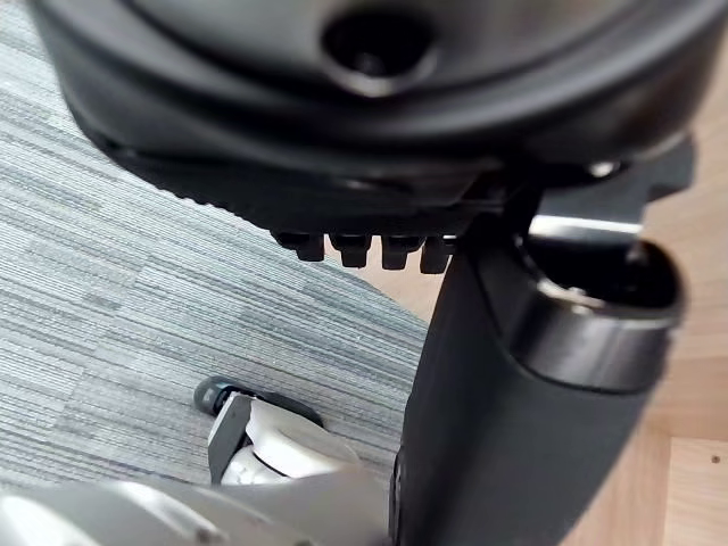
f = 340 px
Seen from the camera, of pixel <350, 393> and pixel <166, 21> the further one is pixel <350, 393>.
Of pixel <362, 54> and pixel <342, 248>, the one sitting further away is pixel <342, 248>.
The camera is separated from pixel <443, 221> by 6.8 centimeters.
